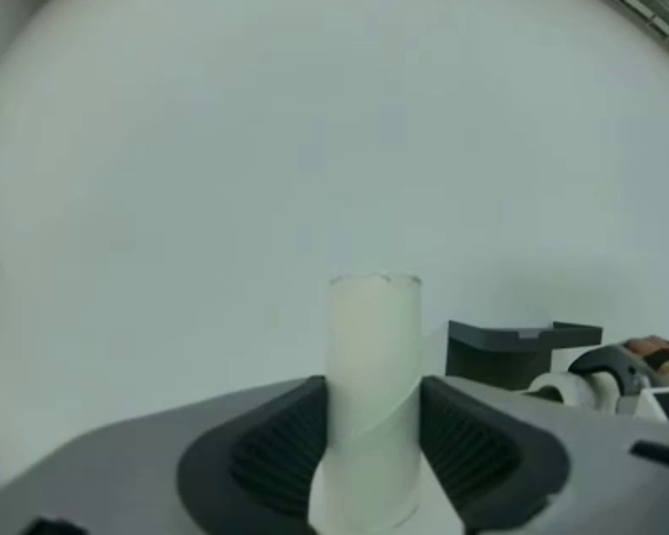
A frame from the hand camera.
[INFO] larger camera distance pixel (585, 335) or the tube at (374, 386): pixel (585, 335)
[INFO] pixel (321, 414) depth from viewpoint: 4 inches
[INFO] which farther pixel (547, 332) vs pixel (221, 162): pixel (221, 162)
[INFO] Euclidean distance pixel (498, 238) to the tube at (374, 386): 12 inches
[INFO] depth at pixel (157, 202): 13 inches
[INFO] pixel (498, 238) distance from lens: 12 inches
